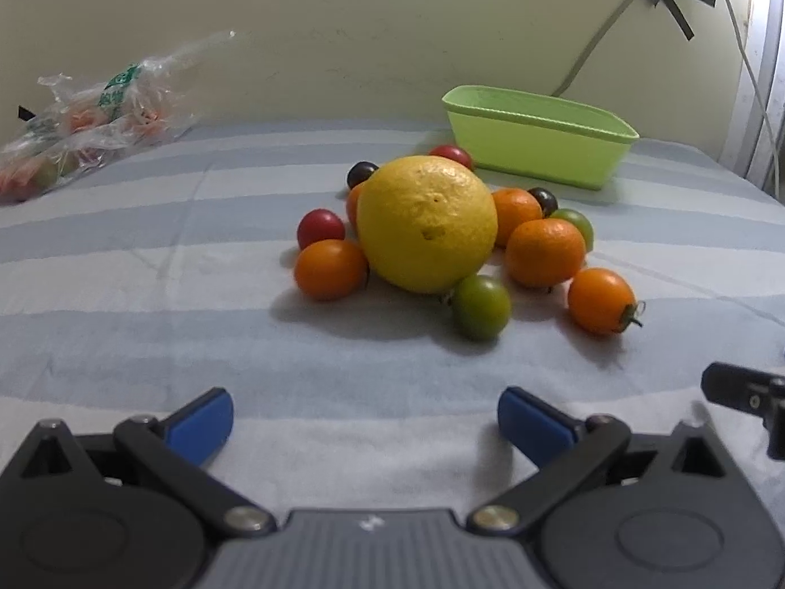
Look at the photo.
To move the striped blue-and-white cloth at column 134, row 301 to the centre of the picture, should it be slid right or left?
right

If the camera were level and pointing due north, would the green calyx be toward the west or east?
east

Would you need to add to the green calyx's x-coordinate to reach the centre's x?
no

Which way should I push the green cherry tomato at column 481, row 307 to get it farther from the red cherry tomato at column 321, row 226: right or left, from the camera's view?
right

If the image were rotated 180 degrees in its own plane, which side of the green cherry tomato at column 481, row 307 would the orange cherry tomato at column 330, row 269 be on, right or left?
right

